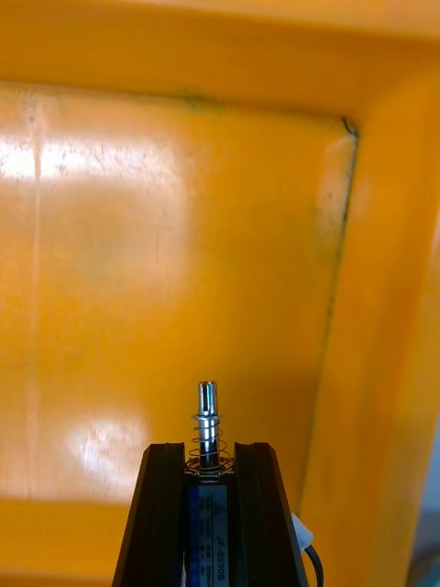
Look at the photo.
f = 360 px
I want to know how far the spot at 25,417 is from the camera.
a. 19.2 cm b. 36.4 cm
a
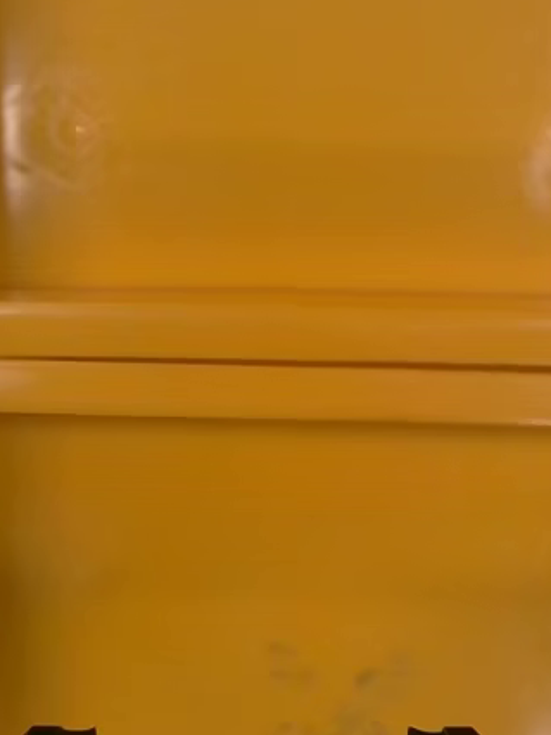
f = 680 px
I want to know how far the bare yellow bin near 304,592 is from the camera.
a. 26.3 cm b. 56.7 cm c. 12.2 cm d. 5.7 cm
a
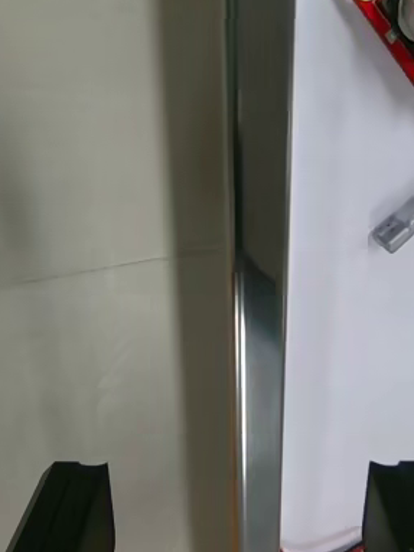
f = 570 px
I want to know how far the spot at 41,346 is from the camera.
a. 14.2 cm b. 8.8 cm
a
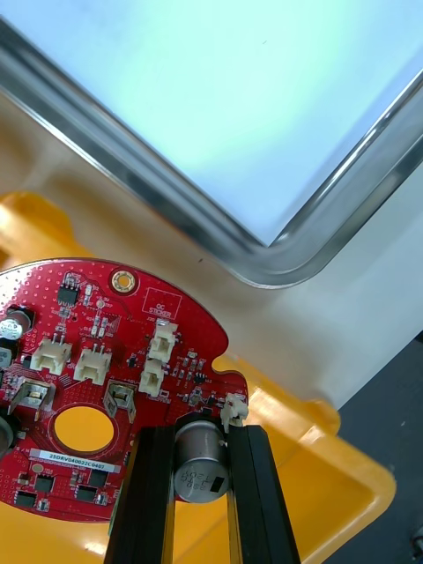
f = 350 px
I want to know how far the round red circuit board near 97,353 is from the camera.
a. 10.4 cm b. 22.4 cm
a
